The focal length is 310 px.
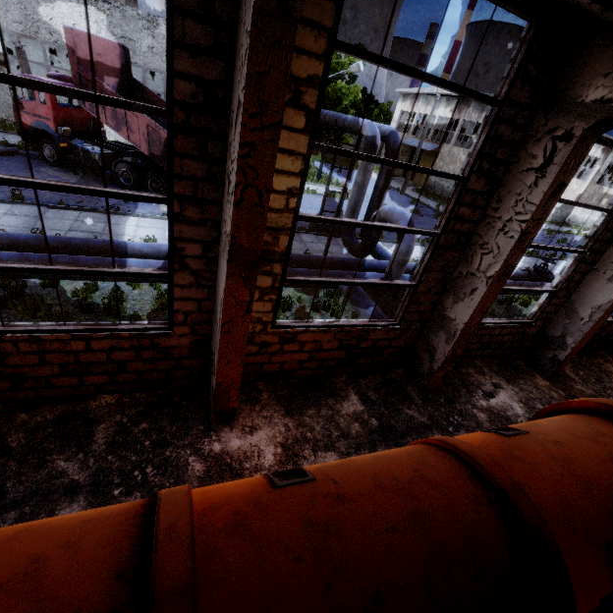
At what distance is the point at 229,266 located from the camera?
384cm

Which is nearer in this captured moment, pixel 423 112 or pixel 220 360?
pixel 220 360

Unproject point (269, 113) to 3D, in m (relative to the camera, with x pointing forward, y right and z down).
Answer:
(3.06, -0.36, -1.88)

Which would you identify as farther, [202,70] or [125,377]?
[125,377]

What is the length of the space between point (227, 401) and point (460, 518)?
11.9 feet

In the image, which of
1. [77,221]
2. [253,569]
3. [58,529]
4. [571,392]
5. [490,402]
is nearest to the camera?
[253,569]

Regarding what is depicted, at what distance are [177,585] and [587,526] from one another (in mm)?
3692

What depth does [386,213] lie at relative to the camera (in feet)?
34.2

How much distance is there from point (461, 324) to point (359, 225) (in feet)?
9.73

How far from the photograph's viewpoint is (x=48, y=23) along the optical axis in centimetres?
1832

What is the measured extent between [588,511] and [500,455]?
843 millimetres

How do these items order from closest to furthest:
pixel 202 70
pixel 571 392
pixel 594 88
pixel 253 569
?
1. pixel 253 569
2. pixel 202 70
3. pixel 594 88
4. pixel 571 392

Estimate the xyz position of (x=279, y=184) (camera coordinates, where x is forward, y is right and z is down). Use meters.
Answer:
(4.26, -0.37, -1.66)

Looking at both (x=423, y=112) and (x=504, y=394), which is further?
(x=423, y=112)

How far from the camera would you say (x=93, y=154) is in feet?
47.7

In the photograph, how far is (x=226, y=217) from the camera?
153 inches

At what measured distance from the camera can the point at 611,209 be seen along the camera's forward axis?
683cm

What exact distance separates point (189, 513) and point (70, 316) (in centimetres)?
659

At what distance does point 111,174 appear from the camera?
1566 cm

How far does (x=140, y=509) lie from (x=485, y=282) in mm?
5930

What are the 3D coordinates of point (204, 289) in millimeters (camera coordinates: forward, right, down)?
(4799, -1558, -263)

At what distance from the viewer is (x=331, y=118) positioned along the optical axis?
46.6ft

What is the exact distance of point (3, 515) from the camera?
3.75 m
